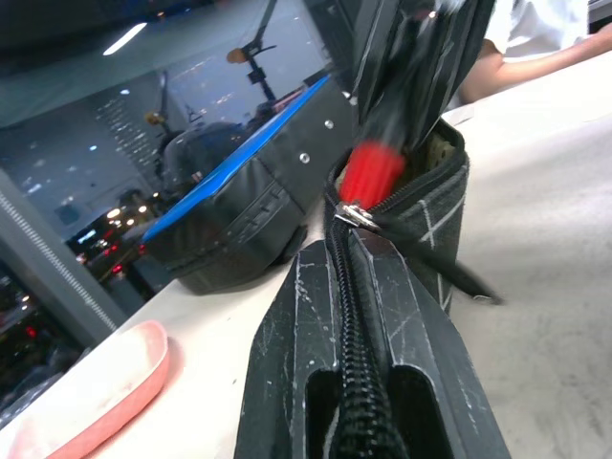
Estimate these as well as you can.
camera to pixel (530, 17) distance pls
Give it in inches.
31.4

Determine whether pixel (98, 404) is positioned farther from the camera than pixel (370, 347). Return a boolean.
true

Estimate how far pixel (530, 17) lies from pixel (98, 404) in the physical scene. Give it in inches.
40.2

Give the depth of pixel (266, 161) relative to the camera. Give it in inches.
16.7

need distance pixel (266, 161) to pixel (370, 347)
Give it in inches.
15.0

